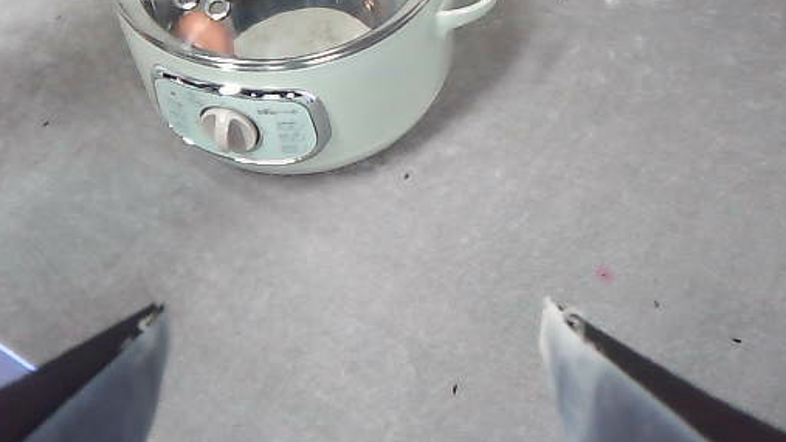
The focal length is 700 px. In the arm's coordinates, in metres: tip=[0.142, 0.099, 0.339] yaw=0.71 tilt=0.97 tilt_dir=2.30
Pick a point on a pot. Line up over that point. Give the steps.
Pot: at (326, 110)
Spot straight below the gripper: below the picture
Offset right in the picture ≈ -0.033 m
Offset up in the picture ≈ 0.249 m
Picture right, in the arm's axes = (cos(yaw), sin(yaw)) = (cos(0.71), sin(0.71)) = (0.758, 0.652)
Picture up, in the arm's axes = (-sin(yaw), cos(yaw)) = (-0.652, 0.758)
Move = offset right × picture right + offset up × picture up = -0.033 × (0.758, 0.652) + 0.249 × (-0.652, 0.758) = (-0.187, 0.167) m
Target = tip + move = (0.142, 0.099) + (-0.187, 0.167) = (-0.045, 0.266) m
Length of the move = √((-0.187)² + 0.167²) = 0.251 m
Already lined up (within 0.02 m)? 0.251 ≥ 0.02, so no
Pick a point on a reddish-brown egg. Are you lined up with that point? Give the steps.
Reddish-brown egg: at (206, 31)
Spot straight below the gripper: below the picture
Offset right in the picture ≈ -0.127 m
Offset up in the picture ≈ 0.342 m
Picture right, in the arm's axes = (cos(yaw), sin(yaw)) = (cos(0.71), sin(0.71)) = (0.758, 0.652)
Picture up, in the arm's axes = (-sin(yaw), cos(yaw)) = (-0.652, 0.758)
Move = offset right × picture right + offset up × picture up = -0.127 × (0.758, 0.652) + 0.342 × (-0.652, 0.758) = (-0.319, 0.176) m
Target = tip + move = (0.142, 0.099) + (-0.319, 0.176) = (-0.177, 0.275) m
Length of the move = √((-0.319)² + 0.176²) = 0.364 m
Lined up (within 0.02 m)? 0.364 ≥ 0.02, so no
